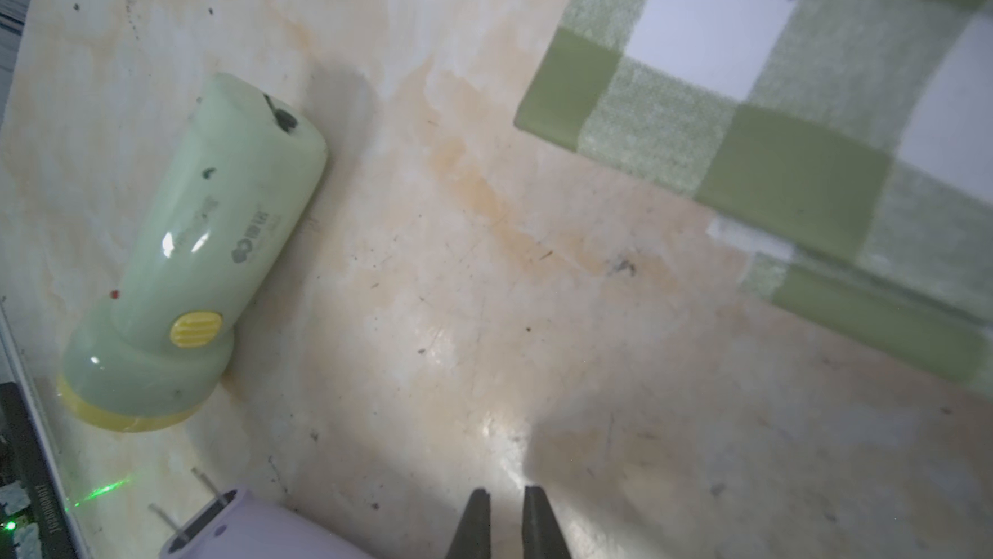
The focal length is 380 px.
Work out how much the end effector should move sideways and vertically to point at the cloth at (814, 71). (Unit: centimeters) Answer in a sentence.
Relative to where the gripper currently aims, the cloth at (814, 71) lies 5.3 cm to the right and 8.9 cm up.
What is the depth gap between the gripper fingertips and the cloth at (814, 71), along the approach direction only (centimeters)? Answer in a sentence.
The cloth at (814, 71) lies ahead of the gripper tips, along the gripper axis, by 1.3 cm.
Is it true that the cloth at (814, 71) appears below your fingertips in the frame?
No.
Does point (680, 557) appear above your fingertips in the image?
No.
